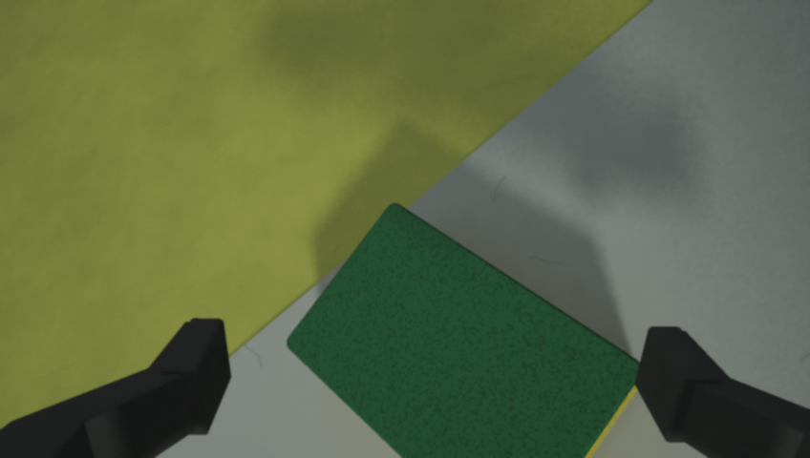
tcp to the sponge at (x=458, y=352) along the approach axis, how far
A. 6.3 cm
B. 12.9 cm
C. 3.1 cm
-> C.
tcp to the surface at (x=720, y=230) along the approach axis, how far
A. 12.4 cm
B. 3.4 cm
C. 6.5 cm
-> C.
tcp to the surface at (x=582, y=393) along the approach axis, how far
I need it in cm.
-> 1.2 cm
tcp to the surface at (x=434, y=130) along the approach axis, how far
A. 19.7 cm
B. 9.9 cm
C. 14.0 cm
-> C.
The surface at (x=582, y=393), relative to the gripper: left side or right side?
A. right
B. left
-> A.
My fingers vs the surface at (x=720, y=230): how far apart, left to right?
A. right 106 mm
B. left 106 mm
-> A.
